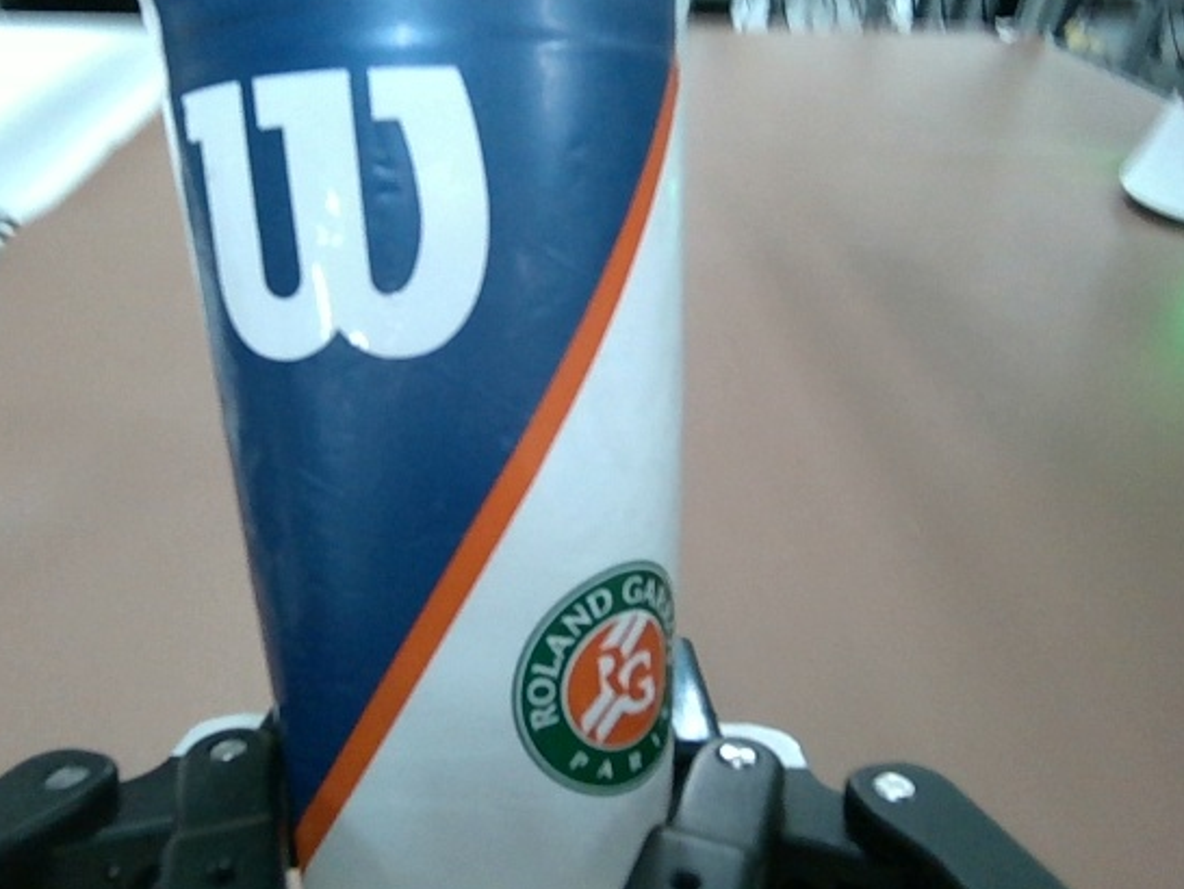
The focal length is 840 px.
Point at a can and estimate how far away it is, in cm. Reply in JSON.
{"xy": [423, 68], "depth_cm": 8.1}
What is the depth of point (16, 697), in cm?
33.3
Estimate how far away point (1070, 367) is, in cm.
54.0
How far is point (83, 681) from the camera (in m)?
0.339
